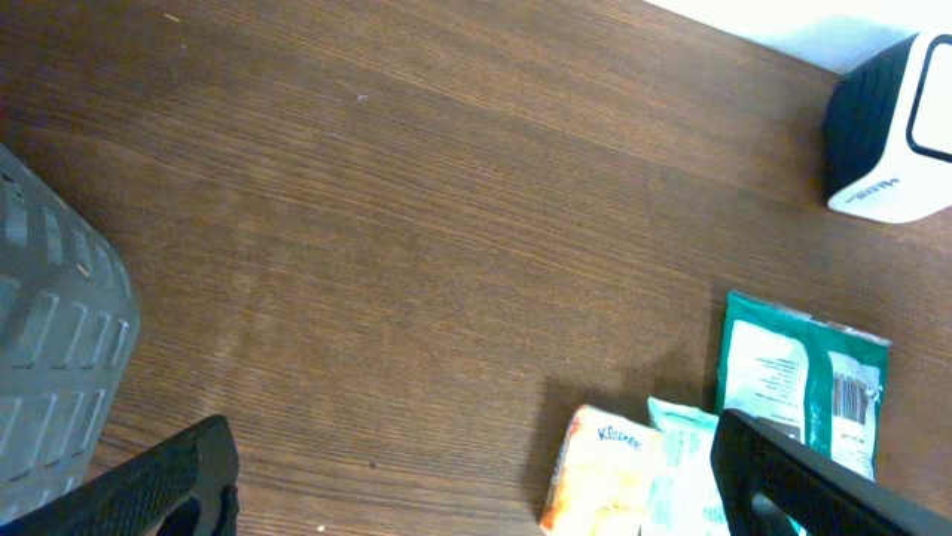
### Would packing the barcode at (x=851, y=399) away shrink the tally of items left of the gripper in the camera's view?
no

### If the gripper moves left in the camera's view, relative to the barcode at (x=851, y=399) is it heading toward it or away from it?
away from it

### If you ran np.fliplr on the photo, which side would the grey basket at (x=67, y=298) appear on, right or left?
right

